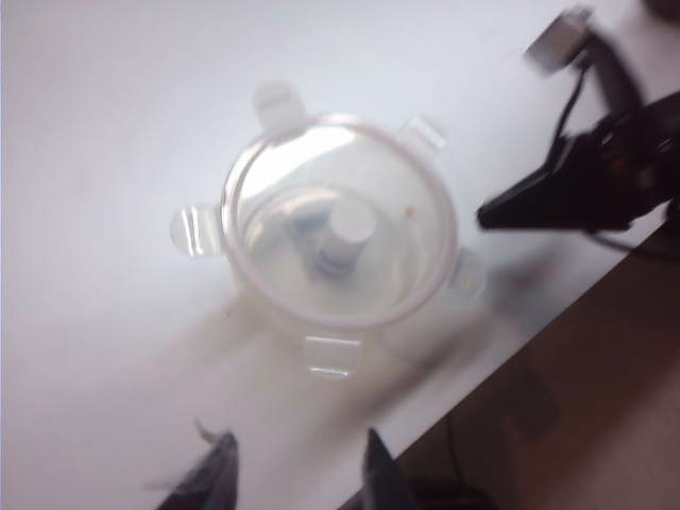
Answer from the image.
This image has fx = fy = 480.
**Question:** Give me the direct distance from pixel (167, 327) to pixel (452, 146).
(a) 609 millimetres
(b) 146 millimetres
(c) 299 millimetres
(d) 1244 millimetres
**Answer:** c

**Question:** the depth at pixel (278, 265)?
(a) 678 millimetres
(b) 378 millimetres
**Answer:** b

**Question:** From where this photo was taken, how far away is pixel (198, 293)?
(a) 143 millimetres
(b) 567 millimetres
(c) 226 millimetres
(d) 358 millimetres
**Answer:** d

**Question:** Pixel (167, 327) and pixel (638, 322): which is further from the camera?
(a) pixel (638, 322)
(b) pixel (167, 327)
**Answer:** a

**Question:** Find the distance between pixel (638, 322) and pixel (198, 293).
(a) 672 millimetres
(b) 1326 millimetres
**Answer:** b

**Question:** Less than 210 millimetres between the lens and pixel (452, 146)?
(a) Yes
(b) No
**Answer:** b

